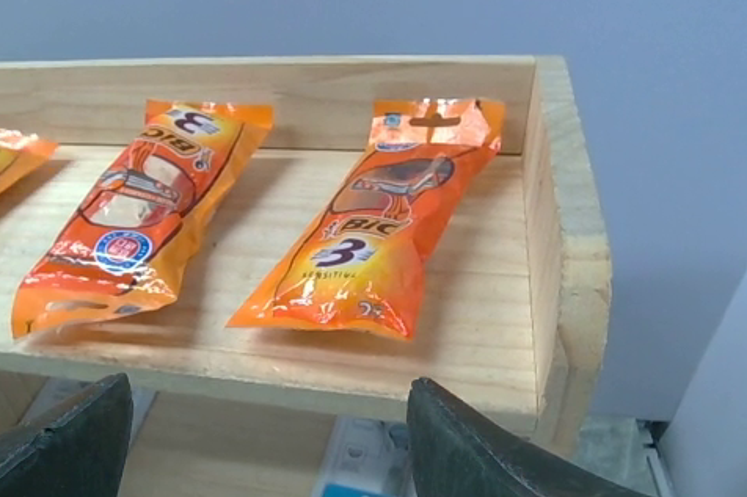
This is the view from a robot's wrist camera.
### What's the left-right separation from the fingertips to the orange razor packet located at [120, 256]? Roughly is fine. Say it as you would aloud.
left seven centimetres

### Would a 4.3 centimetres advance of the TCP along its approach vector fall short of the orange razor packet located at [120, 256]?
yes

